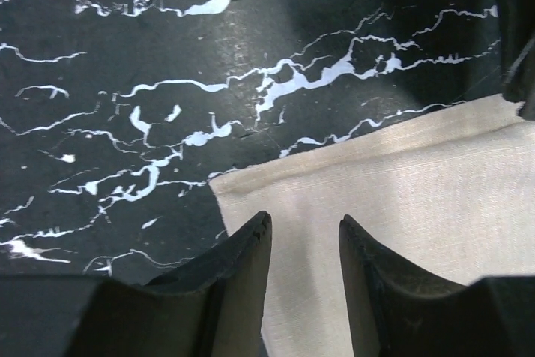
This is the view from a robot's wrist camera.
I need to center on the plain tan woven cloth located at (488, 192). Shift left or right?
right
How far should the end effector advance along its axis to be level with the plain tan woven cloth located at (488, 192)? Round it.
0.04 metres
